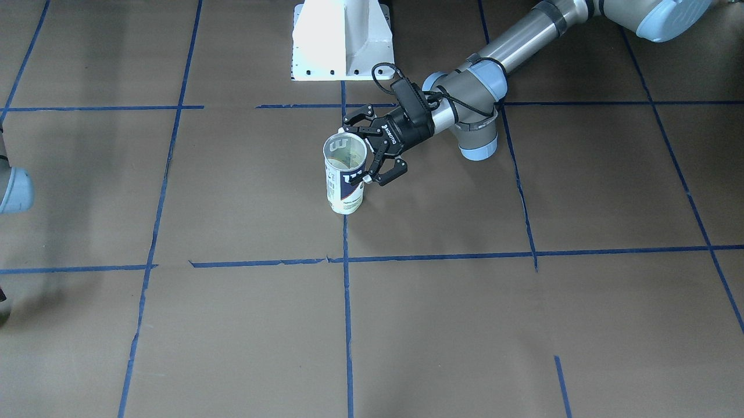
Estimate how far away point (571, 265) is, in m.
0.854
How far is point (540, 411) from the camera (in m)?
0.725
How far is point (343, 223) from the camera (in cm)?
86.8
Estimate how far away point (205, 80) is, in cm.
101.0
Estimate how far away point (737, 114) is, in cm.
104.9
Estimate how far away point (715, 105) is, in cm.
105.8
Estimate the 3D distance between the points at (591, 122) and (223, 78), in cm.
93.5
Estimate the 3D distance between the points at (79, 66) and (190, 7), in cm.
32.3
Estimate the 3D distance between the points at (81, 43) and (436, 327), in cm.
113.3
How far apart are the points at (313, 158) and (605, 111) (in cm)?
75.2
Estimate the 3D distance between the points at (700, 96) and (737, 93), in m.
0.106
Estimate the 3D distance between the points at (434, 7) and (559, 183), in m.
0.621
